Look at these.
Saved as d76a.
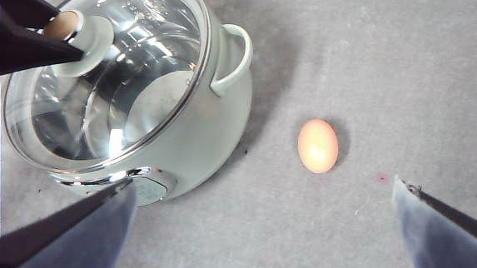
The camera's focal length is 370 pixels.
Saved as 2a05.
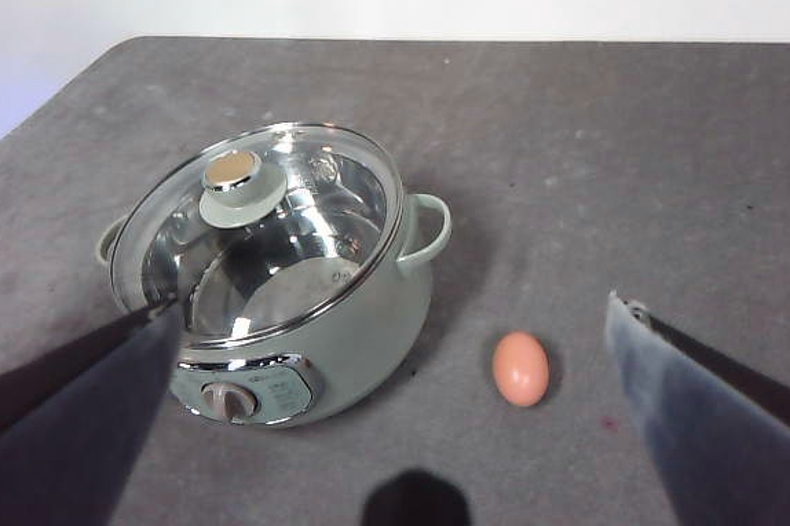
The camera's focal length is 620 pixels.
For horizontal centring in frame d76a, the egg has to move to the left.
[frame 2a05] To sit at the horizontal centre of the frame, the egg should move left.
